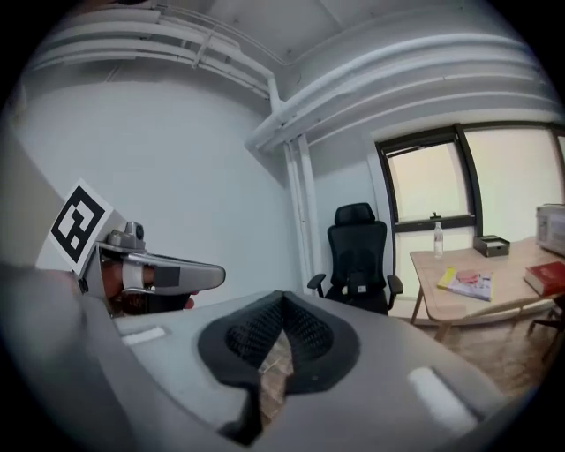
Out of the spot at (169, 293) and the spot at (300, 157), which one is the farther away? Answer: The spot at (300, 157)
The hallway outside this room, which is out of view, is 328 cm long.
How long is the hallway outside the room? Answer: 328 cm
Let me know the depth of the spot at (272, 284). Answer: 57.7 inches
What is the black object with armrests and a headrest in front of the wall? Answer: It is an office chair.
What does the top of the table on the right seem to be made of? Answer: Light-coloured wood
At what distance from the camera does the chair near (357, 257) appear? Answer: 42.0 inches
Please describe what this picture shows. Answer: A wide-angle view from a gripper shows a pale room with pipes along the walls, a black office chair, windows, a table with a few items on it, and another handheld device with a black and white marker on the left.
